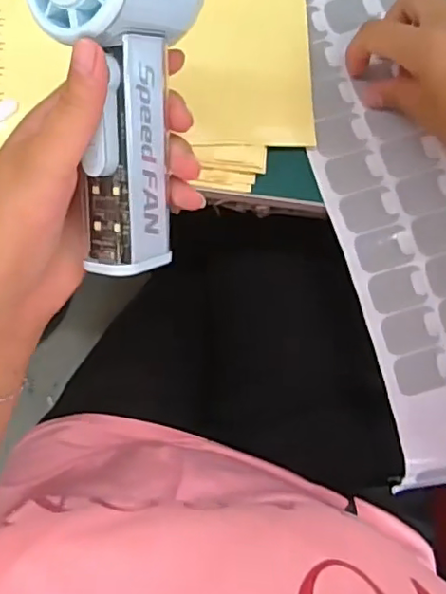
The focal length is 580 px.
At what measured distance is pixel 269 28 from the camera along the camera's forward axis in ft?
1.22

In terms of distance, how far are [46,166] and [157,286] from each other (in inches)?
13.93

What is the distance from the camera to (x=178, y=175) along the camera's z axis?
25.5cm

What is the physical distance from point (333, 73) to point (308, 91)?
2.7 cm

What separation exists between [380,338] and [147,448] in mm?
194

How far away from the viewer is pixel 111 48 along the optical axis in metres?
0.22

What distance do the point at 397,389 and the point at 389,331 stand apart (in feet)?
0.12

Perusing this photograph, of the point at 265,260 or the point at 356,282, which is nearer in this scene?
the point at 356,282

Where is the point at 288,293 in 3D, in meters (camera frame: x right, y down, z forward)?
(0.056, -0.007, 0.532)

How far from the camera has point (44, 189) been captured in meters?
0.22

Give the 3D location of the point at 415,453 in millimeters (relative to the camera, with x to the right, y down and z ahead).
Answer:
(115, 92, 397)

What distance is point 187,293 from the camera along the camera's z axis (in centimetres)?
56.0

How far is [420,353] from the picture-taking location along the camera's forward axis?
1.274 ft

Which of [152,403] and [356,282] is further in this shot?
[152,403]

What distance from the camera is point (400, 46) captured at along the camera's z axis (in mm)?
326

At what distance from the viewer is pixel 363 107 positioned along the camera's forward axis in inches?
15.17

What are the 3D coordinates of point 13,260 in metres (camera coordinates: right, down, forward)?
(-0.084, -0.015, 0.223)

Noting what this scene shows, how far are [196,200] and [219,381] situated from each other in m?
0.32

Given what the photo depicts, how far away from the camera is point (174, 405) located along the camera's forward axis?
0.55 metres

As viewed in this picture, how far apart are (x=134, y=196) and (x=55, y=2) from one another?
85mm
